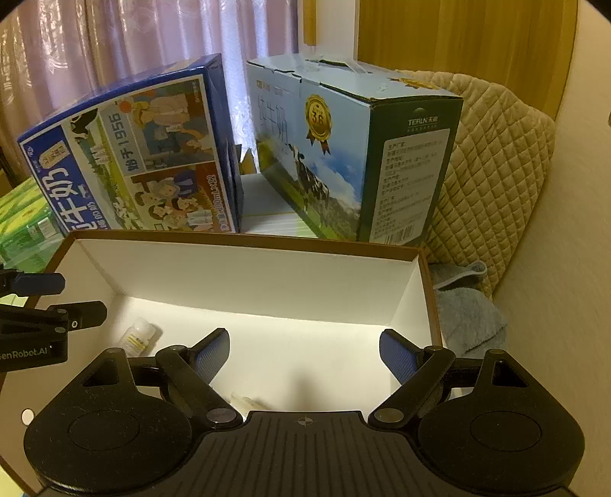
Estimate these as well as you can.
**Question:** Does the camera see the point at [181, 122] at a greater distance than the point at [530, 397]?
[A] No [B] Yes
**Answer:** [B]

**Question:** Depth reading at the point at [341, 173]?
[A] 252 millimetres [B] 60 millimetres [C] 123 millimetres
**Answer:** [A]

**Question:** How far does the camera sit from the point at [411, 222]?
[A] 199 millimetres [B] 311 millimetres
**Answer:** [B]

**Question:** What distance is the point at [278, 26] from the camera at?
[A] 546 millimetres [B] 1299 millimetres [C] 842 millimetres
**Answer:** [C]

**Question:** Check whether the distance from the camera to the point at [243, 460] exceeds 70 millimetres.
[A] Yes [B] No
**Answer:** [B]

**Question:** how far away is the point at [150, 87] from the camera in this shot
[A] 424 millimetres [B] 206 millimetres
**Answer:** [B]

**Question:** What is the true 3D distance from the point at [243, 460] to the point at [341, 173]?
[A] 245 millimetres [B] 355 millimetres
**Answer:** [A]

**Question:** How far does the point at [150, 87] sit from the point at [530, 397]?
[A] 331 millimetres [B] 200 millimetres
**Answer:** [A]

